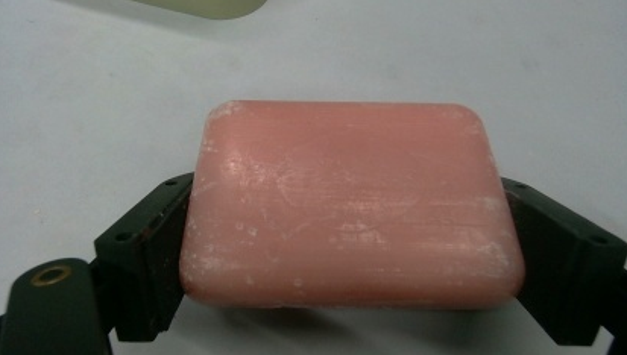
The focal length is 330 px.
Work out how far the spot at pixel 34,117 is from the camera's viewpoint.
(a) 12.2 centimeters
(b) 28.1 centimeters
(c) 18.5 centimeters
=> a
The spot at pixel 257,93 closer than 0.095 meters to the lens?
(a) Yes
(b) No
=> b
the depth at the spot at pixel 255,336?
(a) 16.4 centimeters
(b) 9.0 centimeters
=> b
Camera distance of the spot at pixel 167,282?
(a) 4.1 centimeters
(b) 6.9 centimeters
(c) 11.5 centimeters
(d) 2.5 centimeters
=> b
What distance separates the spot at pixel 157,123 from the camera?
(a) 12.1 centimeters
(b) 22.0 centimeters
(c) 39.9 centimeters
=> a
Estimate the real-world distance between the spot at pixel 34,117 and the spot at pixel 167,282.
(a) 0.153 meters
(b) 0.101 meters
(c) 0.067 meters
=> b
